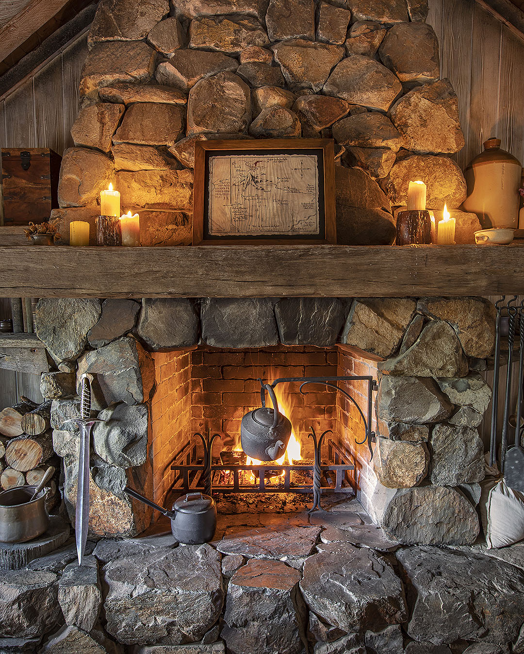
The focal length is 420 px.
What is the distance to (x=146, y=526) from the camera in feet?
5.85

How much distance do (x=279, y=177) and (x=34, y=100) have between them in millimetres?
1430

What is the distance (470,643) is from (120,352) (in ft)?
5.43

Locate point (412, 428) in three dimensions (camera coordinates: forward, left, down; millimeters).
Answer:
(1683, -601, 405)

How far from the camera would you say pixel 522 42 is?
211cm

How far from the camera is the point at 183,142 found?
1.86 m

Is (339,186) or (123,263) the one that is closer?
(123,263)

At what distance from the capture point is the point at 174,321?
5.40 feet

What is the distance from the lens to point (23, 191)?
196 cm

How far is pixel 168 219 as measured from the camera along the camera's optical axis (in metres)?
1.89

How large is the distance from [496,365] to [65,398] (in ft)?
5.66

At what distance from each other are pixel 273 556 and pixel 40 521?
93 centimetres

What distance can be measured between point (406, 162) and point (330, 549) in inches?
65.3

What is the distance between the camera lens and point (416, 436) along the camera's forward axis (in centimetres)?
168

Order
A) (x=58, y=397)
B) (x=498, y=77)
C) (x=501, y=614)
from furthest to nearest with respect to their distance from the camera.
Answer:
(x=498, y=77) > (x=58, y=397) > (x=501, y=614)

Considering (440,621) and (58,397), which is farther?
(58,397)

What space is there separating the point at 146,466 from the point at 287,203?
1246 mm

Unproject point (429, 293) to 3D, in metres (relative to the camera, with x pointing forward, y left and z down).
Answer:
(1.54, -0.61, -0.12)

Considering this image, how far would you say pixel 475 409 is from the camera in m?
1.67

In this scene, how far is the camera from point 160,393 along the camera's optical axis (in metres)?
1.92

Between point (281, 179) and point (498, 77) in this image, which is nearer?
point (281, 179)

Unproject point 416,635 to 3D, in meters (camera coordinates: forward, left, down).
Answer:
(1.46, -0.53, 1.07)

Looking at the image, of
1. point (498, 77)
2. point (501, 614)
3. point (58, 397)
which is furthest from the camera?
point (498, 77)
